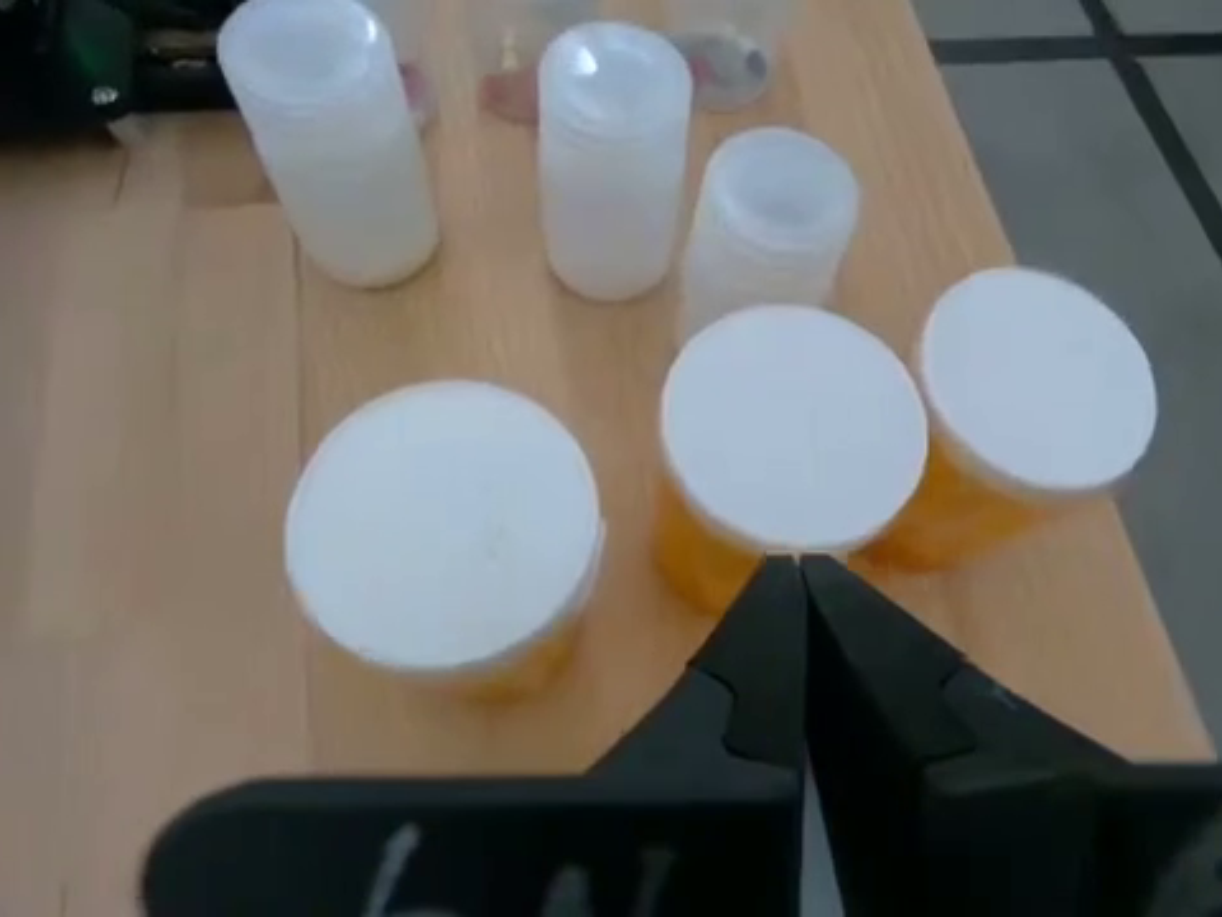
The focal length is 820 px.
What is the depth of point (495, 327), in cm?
20.7
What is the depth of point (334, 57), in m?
0.16
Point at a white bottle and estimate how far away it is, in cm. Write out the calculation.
Position in the image: (304, 49)
Edge pixels: (263, 164), (409, 109)
Size in the image = √((409 - 263)² + (164 - 109)²) = 156 px
Actual size ≈ 3.3 cm
Depth = focal length · actual size / size in the image = 820 · 3.3 / 156 = 17.3 cm
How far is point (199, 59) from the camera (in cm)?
38.6
